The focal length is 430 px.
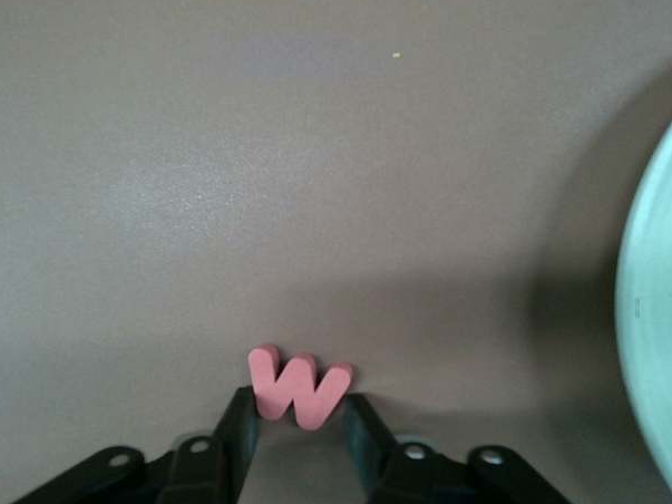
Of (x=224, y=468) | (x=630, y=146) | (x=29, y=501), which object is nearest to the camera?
(x=29, y=501)

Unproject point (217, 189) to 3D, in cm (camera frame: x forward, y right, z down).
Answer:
(15.6, -4.3, -2.3)

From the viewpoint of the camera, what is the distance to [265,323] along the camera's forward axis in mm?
155

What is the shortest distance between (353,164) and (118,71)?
0.310 ft

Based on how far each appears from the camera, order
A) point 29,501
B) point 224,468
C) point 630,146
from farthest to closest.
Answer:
point 630,146 → point 224,468 → point 29,501

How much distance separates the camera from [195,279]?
15.7 cm

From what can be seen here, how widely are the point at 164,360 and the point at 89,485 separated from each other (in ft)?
0.203

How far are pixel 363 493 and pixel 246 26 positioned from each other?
0.497ft

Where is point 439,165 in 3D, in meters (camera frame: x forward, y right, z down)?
(0.148, 0.035, -0.030)

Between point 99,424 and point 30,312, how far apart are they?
51 mm

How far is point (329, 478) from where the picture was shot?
153 mm

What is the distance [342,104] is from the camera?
0.496 ft

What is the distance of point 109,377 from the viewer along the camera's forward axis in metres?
0.161

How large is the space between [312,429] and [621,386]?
0.104 meters

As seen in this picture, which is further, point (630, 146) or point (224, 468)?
point (630, 146)

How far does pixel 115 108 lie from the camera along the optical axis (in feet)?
0.523

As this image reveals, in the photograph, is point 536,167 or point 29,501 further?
point 536,167

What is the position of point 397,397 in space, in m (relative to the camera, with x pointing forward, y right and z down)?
(0.151, 0.021, 0.051)

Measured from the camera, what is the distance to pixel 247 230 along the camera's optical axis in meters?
0.155

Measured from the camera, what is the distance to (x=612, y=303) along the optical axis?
14.2 centimetres

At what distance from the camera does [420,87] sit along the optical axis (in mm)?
148

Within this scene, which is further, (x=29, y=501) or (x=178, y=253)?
(x=178, y=253)

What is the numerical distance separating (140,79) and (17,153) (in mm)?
57
